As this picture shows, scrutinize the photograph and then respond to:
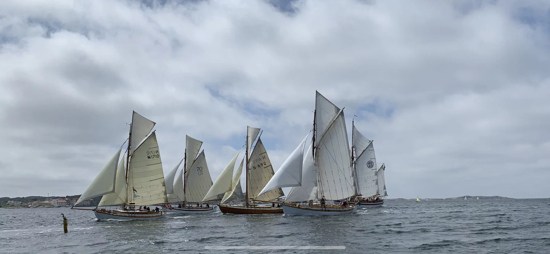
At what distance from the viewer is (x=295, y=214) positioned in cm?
5384

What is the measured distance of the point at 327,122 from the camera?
5622 cm

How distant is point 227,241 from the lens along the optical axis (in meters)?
30.5

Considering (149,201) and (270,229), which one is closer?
(270,229)

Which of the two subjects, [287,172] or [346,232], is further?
[287,172]

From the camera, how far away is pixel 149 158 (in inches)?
2175

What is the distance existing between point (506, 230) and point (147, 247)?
107ft

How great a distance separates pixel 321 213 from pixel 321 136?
11.2m

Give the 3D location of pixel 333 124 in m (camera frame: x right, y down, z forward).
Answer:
(8.50, -0.43, 55.62)

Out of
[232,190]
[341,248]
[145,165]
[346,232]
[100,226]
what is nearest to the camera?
[341,248]

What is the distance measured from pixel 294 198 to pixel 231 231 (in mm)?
17549

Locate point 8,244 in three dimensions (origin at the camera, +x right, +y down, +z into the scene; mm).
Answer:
(-22736, 10065, 32469)

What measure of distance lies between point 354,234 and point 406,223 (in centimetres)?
1470

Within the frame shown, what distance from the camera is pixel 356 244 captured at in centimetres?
2736

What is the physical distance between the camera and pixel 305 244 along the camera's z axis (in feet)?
91.1

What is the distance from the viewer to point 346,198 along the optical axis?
59.1 metres

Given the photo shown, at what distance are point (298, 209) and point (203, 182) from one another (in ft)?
103

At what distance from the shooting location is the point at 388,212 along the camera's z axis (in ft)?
236

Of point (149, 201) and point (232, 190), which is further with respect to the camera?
point (232, 190)

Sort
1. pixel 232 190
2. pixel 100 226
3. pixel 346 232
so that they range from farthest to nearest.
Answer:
pixel 232 190, pixel 100 226, pixel 346 232

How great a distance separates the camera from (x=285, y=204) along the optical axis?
53.8 meters

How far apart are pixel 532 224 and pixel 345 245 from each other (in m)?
28.6

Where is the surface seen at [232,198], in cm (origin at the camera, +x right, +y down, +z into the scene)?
(-773, 1293, 6869)
